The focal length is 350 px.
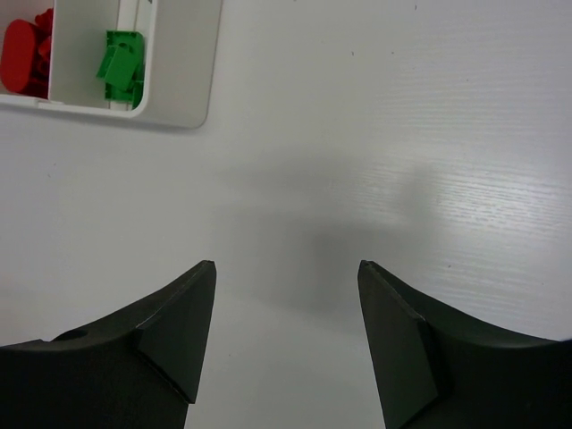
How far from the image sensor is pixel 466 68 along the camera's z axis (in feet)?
0.82

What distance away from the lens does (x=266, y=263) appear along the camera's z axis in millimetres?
310

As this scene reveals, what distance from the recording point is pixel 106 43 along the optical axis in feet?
1.08

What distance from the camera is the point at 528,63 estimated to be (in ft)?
0.78

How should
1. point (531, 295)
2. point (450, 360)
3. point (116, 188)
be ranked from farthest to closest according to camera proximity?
point (116, 188), point (531, 295), point (450, 360)

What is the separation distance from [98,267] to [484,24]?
412mm

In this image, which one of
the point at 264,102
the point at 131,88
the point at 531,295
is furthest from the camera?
the point at 131,88

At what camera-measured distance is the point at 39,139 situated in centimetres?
39.2

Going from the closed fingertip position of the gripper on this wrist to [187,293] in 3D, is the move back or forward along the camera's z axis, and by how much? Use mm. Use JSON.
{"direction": "back", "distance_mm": 40}

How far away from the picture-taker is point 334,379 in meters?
0.29

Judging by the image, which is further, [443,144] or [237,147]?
[237,147]

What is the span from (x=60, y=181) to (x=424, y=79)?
38.2 cm

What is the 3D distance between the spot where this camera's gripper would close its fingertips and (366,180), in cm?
15.1

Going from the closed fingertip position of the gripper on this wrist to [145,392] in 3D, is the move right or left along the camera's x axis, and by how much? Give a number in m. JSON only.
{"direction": "left", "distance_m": 0.030}

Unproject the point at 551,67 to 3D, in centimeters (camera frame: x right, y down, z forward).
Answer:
(17.3, -10.1, 23.3)

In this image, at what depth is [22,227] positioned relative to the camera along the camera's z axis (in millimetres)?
410

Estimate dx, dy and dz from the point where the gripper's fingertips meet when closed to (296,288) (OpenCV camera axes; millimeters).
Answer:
(6, 38, 153)

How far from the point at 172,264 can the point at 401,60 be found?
27.0 cm

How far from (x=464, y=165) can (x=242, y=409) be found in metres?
0.29

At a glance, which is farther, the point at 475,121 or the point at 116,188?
the point at 116,188

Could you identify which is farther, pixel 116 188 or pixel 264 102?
pixel 116 188

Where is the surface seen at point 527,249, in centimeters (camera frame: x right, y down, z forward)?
(16.4, 2.2, 24.3)

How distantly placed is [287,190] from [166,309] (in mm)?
215

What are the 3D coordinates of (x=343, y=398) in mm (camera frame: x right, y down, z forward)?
(43, 151, 294)

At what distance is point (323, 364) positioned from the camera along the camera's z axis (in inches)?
11.72

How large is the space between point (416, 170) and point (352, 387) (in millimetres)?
184

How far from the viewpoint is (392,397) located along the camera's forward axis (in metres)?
0.10
